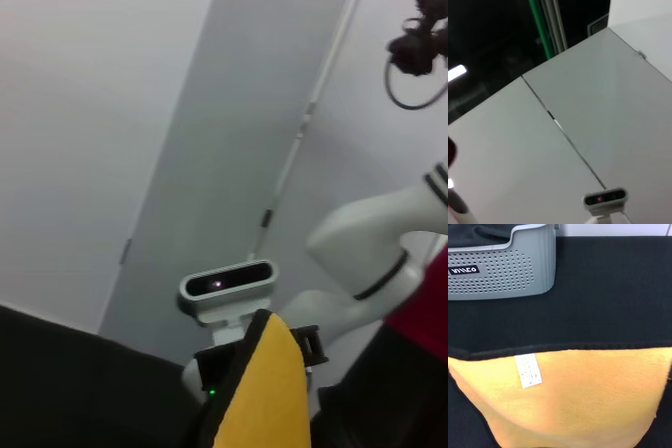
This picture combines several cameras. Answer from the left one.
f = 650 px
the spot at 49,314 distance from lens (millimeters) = 955
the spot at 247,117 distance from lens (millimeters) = 1381
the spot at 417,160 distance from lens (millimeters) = 1395
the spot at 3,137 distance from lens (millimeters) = 906
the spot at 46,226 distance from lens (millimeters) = 936
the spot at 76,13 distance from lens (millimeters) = 881
